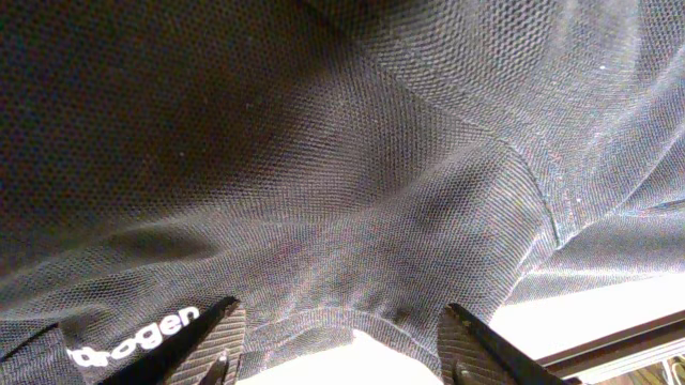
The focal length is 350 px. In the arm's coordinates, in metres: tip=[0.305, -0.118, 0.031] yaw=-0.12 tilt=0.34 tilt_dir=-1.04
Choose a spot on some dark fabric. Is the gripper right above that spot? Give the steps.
Dark fabric: pixel (346, 162)
Spot straight below the gripper: (325, 249)
Offset right in the image ≈ 0.004 m
Offset up in the image ≈ 0.041 m
Image right, in the arm's axes = (cos(yaw), sin(yaw)) = (cos(-0.12), sin(-0.12)) = (0.993, -0.120)
Image up, in the arm's axes = (-sin(yaw), cos(yaw)) = (0.120, 0.993)
Move = offset right * image right + offset up * image up = 0.004 * (0.993, -0.120) + 0.041 * (0.120, 0.993) = (0.009, 0.040) m
New position = tip + move = (0.305, -0.118) + (0.009, 0.040) = (0.314, -0.078) m
Distance to move = sqrt(0.009^2 + 0.040^2) = 0.041 m
Lined up (within 0.02 m)? 0.041 >= 0.02, so no
